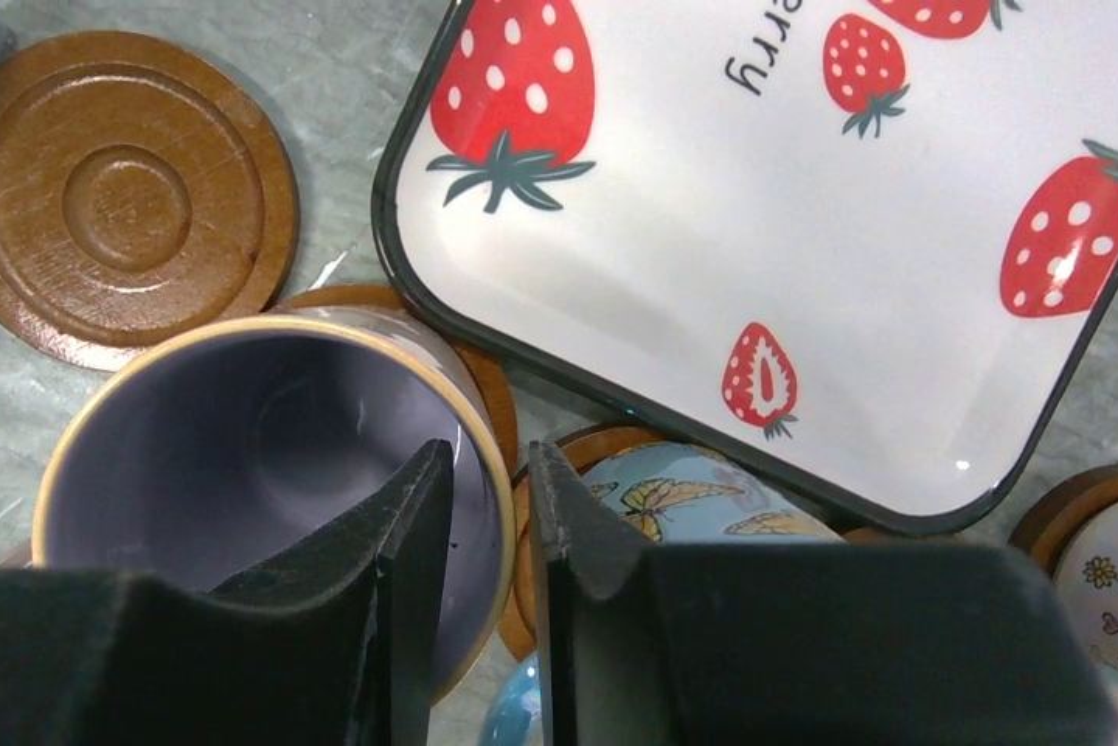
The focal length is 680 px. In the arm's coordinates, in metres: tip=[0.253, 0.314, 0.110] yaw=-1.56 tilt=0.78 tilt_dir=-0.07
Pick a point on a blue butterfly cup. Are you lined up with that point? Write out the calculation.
Blue butterfly cup: at (694, 498)
Spot straight below the gripper: (490, 454)
Error right in the image ≈ 0.056 m
Error up in the image ≈ -0.020 m
Image right, in the arm's axes = (cos(yaw), sin(yaw)) = (cos(-1.56), sin(-1.56)) = (0.011, -1.000)
Image up, in the arm's axes = (-sin(yaw), cos(yaw)) = (1.000, 0.011)
Move = error right × image right + error up × image up = 0.056 × (0.011, -1.000) + (-0.020) × (1.000, 0.011) = (-0.019, -0.056) m
New position = tip + move = (0.253, 0.314) + (-0.019, -0.056) = (0.234, 0.258) m
Distance to move = √((-0.019)² + (-0.056)²) = 0.059 m
Lined up (within 0.02 m)? 0.059 ≥ 0.02, so no
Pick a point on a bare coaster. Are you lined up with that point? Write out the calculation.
Bare coaster: at (118, 195)
Spot straight below the gripper: (490, 454)
Error right in the image ≈ -0.120 m
Error up in the image ≈ 0.069 m
Image right, in the arm's axes = (cos(yaw), sin(yaw)) = (cos(-1.56), sin(-1.56)) = (0.011, -1.000)
Image up, in the arm's axes = (-sin(yaw), cos(yaw)) = (1.000, 0.011)
Move = error right × image right + error up × image up = -0.120 × (0.011, -1.000) + 0.069 × (1.000, 0.011) = (0.068, 0.121) m
New position = tip + move = (0.253, 0.314) + (0.068, 0.121) = (0.321, 0.435) m
Distance to move = √(0.068² + 0.121²) = 0.139 m
Lined up (within 0.02 m)? 0.139 ≥ 0.02, so no
